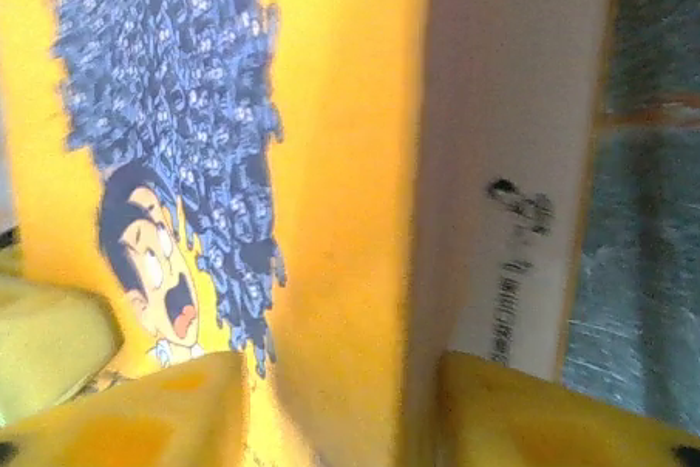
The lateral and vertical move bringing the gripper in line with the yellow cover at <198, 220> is 27 mm left and 12 mm up.
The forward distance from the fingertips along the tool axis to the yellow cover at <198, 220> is 27 mm.
